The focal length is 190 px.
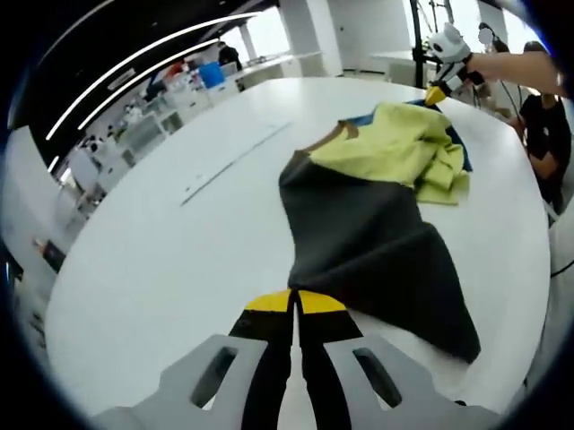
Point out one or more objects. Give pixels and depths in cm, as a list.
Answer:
- table [161,260]: 22.3 cm

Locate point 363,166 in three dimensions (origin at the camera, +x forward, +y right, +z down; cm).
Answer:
(20.5, 8.0, -5.3)

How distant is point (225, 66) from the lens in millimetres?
2371

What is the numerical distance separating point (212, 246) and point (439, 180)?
290mm

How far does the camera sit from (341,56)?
3.308m

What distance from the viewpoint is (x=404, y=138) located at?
20.5 centimetres

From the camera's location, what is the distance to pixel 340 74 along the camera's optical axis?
3.337 meters

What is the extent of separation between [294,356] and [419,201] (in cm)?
20.6

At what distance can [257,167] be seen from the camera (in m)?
0.302

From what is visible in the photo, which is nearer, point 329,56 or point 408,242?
point 408,242

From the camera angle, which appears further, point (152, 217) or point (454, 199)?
point (152, 217)

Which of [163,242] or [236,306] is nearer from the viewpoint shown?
[236,306]

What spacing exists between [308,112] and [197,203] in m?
0.323

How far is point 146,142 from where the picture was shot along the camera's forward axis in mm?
1404

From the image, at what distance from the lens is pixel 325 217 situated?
0.625ft

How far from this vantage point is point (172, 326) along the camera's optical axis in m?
0.156

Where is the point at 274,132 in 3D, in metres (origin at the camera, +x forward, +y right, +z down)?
(0.376, -0.041, -0.168)

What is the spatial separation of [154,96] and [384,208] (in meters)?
6.107
